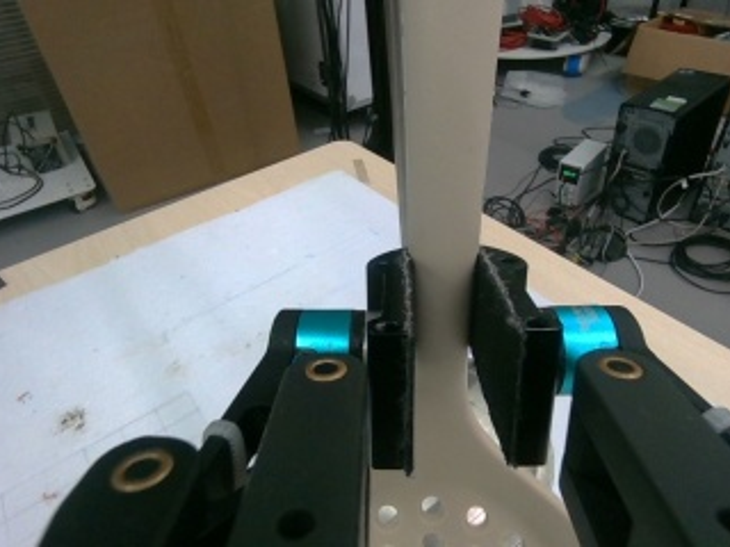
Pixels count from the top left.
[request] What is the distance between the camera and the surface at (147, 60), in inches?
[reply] 63.5 inches
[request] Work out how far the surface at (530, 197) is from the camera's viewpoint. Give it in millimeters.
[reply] 1707 millimeters
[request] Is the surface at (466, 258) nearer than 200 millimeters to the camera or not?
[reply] Yes
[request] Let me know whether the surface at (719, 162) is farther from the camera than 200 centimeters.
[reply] No
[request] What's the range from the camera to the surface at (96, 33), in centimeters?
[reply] 151.3 centimeters
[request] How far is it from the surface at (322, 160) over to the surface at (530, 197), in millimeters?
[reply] 1241 millimeters
